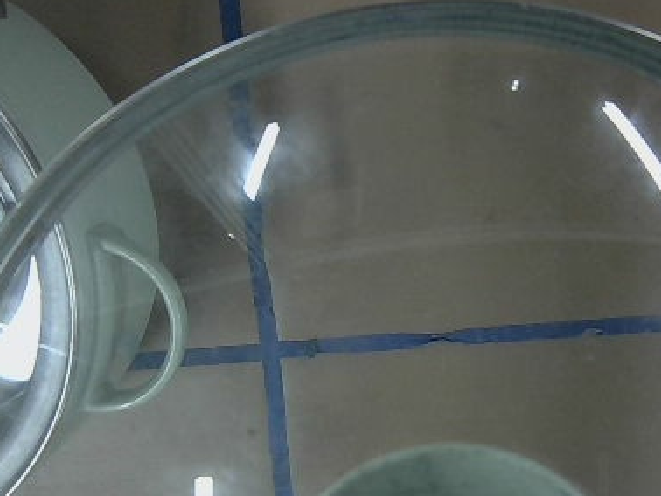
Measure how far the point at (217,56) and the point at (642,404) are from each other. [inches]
13.9 in
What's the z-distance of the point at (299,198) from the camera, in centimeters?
39.6 cm
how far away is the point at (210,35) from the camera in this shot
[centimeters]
41.1 cm
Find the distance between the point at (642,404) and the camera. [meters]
0.445 m
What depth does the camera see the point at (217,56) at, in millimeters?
186 mm
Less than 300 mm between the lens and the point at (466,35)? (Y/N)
Y
